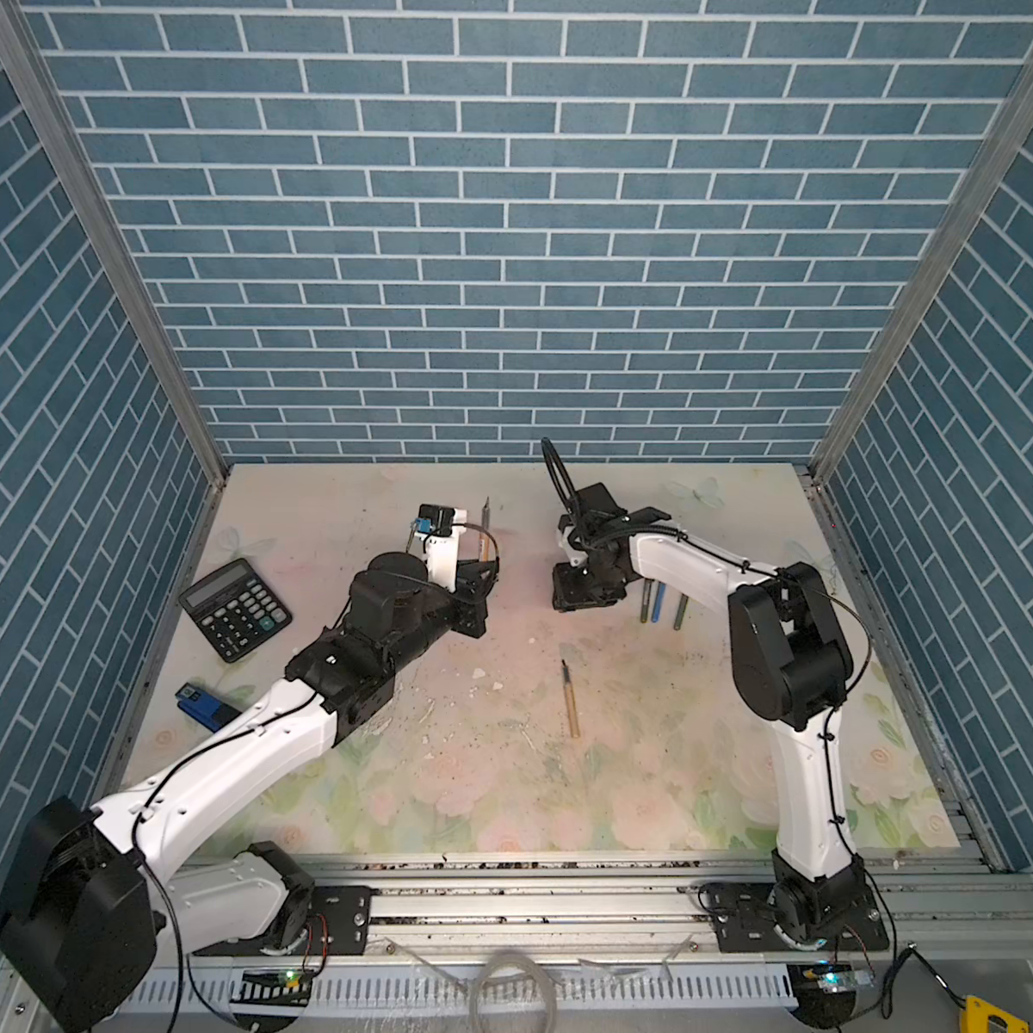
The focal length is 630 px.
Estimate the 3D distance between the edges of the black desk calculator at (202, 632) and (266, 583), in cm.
12.1
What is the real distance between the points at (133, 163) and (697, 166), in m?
0.752
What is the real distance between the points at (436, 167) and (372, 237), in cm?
13.9
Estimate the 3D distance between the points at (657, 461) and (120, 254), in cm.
96.5
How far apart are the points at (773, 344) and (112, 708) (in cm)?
118.8
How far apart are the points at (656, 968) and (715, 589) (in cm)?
45.4
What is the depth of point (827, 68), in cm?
76.3
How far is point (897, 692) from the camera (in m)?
0.969
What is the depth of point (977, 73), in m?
0.772
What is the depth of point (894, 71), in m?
0.768
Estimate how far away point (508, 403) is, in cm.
114.9
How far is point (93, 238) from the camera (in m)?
0.887
